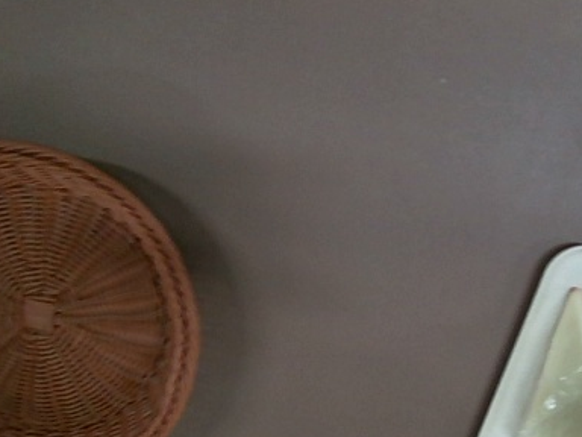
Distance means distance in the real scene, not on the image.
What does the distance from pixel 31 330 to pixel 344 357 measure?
0.271 meters

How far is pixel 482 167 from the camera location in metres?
0.475

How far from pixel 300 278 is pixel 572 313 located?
23.4 cm

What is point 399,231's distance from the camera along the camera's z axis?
1.610 ft

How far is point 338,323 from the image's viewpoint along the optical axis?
0.508m

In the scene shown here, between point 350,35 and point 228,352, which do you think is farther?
point 228,352

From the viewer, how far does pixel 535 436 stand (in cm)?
49.7

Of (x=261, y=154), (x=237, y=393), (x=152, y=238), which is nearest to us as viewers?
(x=152, y=238)

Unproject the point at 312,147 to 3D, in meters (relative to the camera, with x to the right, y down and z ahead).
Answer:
(0.019, -0.058, 0.489)

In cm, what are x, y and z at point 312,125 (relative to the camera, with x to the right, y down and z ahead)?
(1.9, -7.6, 48.7)

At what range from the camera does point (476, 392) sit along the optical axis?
502mm

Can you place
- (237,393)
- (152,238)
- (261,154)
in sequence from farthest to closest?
(237,393), (261,154), (152,238)

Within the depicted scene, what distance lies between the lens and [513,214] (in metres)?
0.477

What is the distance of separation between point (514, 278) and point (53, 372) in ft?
1.334

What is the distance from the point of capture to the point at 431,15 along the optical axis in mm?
464

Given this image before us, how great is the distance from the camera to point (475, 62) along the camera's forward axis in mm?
465

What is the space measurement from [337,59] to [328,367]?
0.262 meters

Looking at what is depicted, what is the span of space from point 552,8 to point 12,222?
473mm

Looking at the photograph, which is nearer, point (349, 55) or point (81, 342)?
point (349, 55)

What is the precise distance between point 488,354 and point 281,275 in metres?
0.194

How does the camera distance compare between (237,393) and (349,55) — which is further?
(237,393)

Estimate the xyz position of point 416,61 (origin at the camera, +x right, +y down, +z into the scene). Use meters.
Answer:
(0.101, -0.126, 0.470)

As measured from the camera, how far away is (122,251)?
0.504 meters
